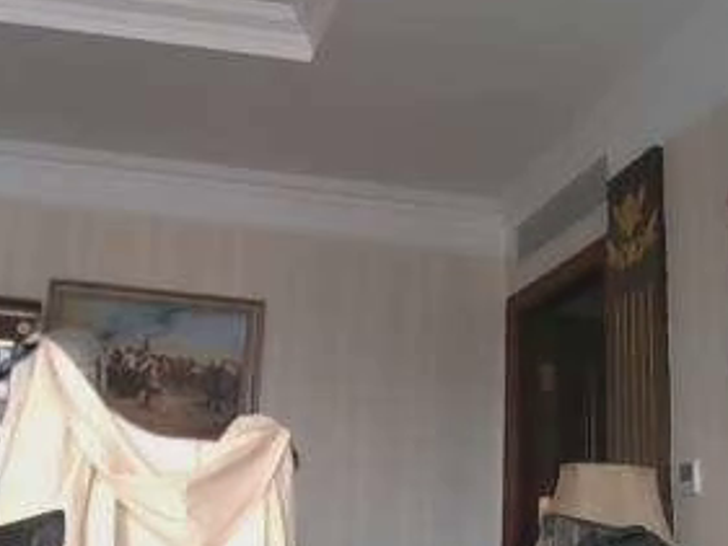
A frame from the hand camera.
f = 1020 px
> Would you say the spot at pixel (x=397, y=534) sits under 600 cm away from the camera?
Yes.
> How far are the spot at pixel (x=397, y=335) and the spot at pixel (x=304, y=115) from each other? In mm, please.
983 mm.
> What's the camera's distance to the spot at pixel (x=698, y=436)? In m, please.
2.663 m.
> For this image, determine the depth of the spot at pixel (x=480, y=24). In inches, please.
113.9 in.
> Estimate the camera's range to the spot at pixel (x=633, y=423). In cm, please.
296.9 cm.
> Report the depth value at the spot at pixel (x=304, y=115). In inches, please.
136.7 in.
